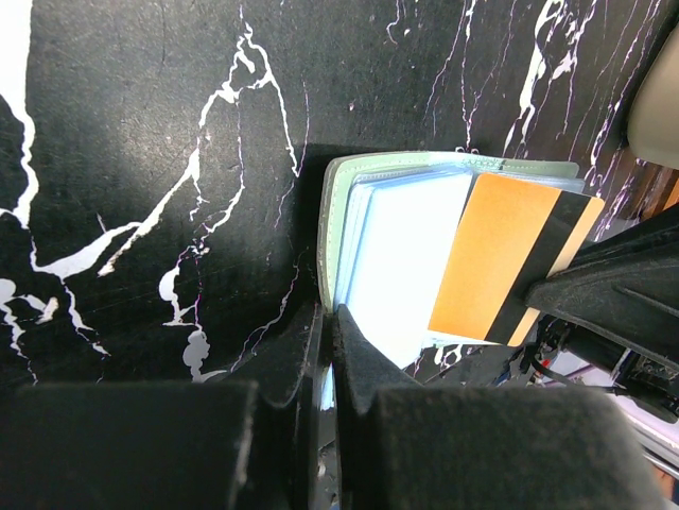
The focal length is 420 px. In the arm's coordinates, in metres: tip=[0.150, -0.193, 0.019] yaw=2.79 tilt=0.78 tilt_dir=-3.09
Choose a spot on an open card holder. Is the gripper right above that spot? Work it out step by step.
Open card holder: pixel (337, 202)
Where the gripper would land: (314, 301)
Gap right in the picture ≈ 0.003 m
Gap up in the picture ≈ 0.042 m
Picture right, in the arm's axes = (cos(yaw), sin(yaw)) = (cos(2.79), sin(2.79)) = (-0.939, 0.344)
Picture up, in the arm's axes = (-sin(yaw), cos(yaw)) = (-0.344, -0.939)
Move = gap right × picture right + gap up × picture up = 0.003 × (-0.939, 0.344) + 0.042 × (-0.344, -0.939) = (-0.017, -0.038) m
Goal = tip + move = (0.150, -0.193) + (-0.017, -0.038) = (0.133, -0.231) m
Distance to move = √((-0.017)² + (-0.038)²) = 0.042 m
Lined up (within 0.02 m)? 0.042 ≥ 0.02, so no
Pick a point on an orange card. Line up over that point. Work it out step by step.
Orange card: pixel (499, 250)
Where the gripper would land: (314, 301)
Gap right in the picture ≈ 0.083 m
Gap up in the picture ≈ 0.000 m
Picture right, in the arm's axes = (cos(yaw), sin(yaw)) = (cos(2.79), sin(2.79)) = (-0.939, 0.344)
Picture up, in the arm's axes = (-sin(yaw), cos(yaw)) = (-0.344, -0.939)
Move = gap right × picture right + gap up × picture up = 0.083 × (-0.939, 0.344) + 0.000 × (-0.344, -0.939) = (-0.078, 0.029) m
Goal = tip + move = (0.150, -0.193) + (-0.078, 0.029) = (0.072, -0.164) m
Distance to move = √((-0.078)² + 0.029²) = 0.083 m
Lined up before the move (within 0.02 m)? 0.083 ≥ 0.02, so no
